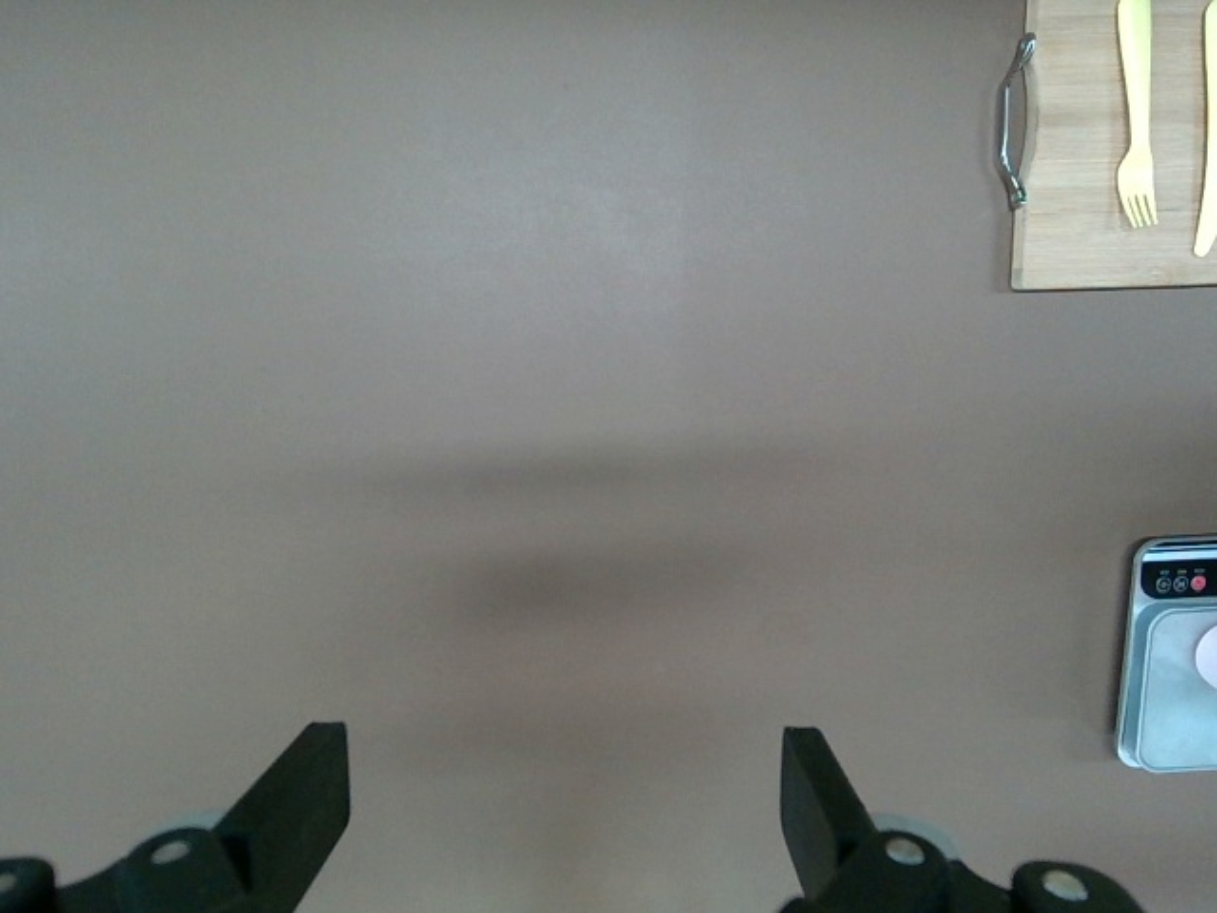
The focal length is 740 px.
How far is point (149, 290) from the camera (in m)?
0.537
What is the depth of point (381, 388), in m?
0.557
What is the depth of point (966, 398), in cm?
57.5
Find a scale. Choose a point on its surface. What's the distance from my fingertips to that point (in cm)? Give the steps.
Where the fingertips would meet: pixel (568, 743), depth: about 16.4 cm
Scale: pixel (1168, 683), depth: about 59.6 cm
Ahead = object depth - fingertip depth = 59.6 - 16.4 = 43.2 cm
Right of the fingertips: about 46.2 cm
Down from the fingertips: about 11.6 cm
Total distance = sqrt(ahead^2 + right^2 + down^2) = sqrt(43.2^2 + 46.2^2 + 11.6^2) = 64.3 cm
